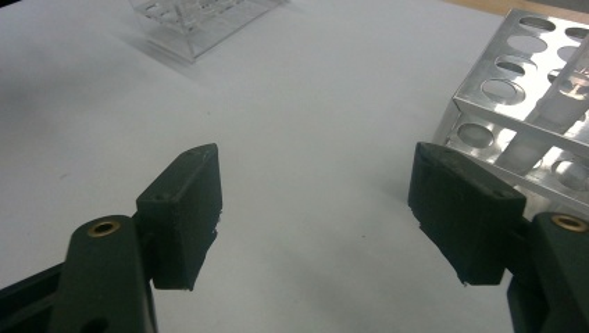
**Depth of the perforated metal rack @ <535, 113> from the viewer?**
0.130 metres

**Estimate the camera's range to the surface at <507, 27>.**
0.173 metres

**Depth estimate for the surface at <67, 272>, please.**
0.056 metres

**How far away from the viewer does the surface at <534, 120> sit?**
0.129 metres

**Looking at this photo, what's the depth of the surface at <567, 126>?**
0.124 metres

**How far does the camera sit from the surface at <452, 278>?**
0.160 metres

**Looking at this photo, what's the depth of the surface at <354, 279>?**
0.162 metres

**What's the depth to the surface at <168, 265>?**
0.072 metres

